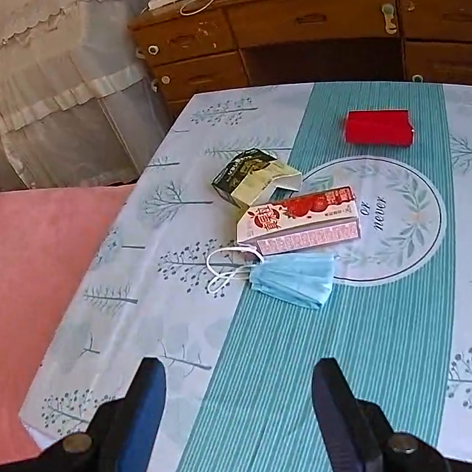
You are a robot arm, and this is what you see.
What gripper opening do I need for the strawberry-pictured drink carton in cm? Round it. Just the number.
6

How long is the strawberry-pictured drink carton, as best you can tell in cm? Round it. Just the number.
14

